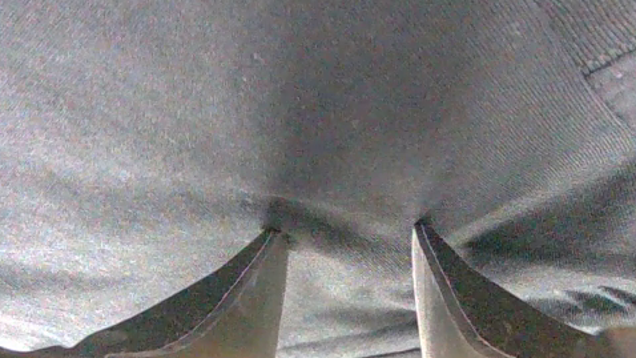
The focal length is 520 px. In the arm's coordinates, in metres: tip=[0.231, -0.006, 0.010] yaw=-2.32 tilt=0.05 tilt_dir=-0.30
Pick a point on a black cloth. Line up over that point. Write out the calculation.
Black cloth: at (208, 45)
Spot straight below the gripper: (348, 236)
Error right in the picture ≈ -0.026 m
Error up in the picture ≈ 0.063 m
Picture right, in the arm's axes = (cos(yaw), sin(yaw)) = (cos(-2.32), sin(-2.32)) = (-0.681, -0.732)
Picture up, in the arm's axes = (-sin(yaw), cos(yaw)) = (0.732, -0.681)
Move = error right × picture right + error up × picture up = -0.026 × (-0.681, -0.732) + 0.063 × (0.732, -0.681) = (0.064, -0.024) m
New position = tip + move = (0.231, -0.006) + (0.064, -0.024) = (0.295, -0.030) m
Length of the move = √(0.064² + (-0.024)²) = 0.068 m
Lined up to begin with (within 0.02 m)? 0.068 ≥ 0.02, so no
